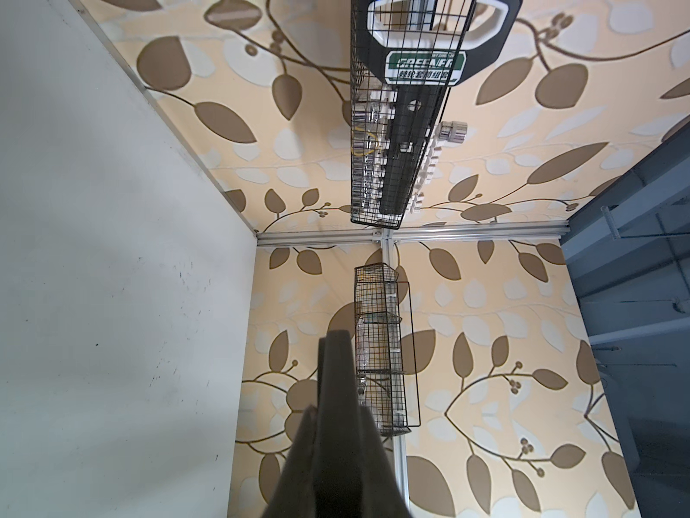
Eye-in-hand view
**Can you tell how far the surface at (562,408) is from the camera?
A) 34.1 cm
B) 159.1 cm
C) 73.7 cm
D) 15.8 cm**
C)

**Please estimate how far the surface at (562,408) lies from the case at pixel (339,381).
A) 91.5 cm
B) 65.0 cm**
A)

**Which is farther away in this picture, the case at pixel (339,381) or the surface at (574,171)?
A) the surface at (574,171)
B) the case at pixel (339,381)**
A)

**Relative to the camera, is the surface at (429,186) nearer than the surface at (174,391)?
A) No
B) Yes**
A)

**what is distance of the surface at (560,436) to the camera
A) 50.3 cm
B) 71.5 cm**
B)

